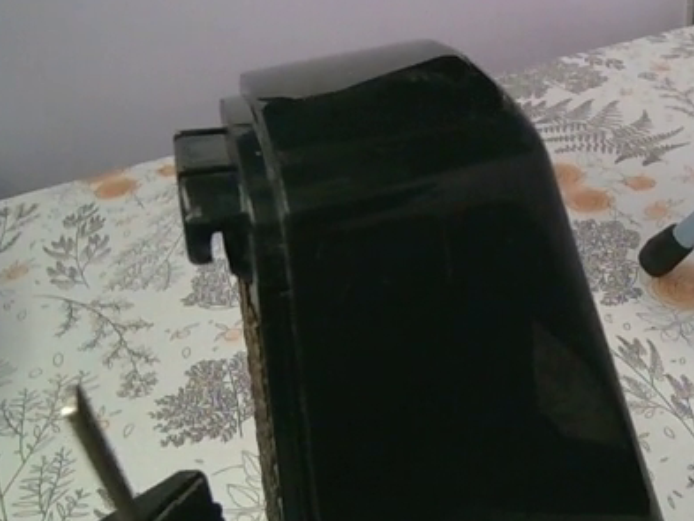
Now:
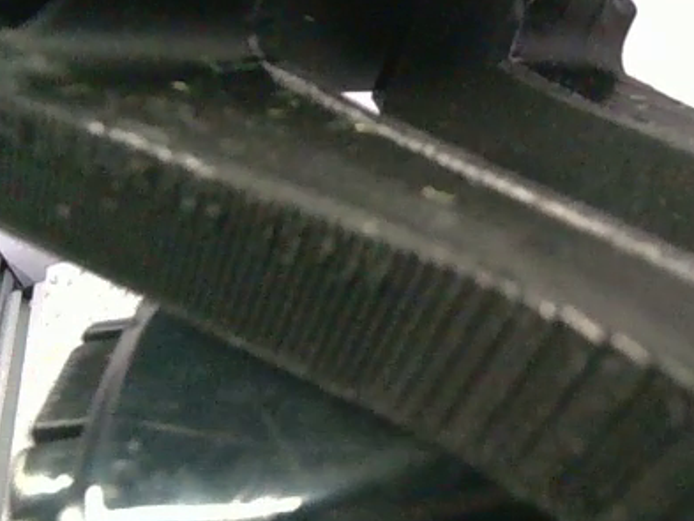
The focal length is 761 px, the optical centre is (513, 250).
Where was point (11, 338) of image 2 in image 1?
out of view
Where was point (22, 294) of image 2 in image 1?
out of view
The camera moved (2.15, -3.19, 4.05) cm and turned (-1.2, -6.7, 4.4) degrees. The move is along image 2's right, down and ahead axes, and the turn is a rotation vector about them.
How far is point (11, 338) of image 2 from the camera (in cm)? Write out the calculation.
Same point in image 1: out of view, so can't triangulate
Depth ≈ 47.9 cm
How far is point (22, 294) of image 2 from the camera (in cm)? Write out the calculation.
Same point in image 1: out of view, so can't triangulate
Depth ≈ 53.4 cm
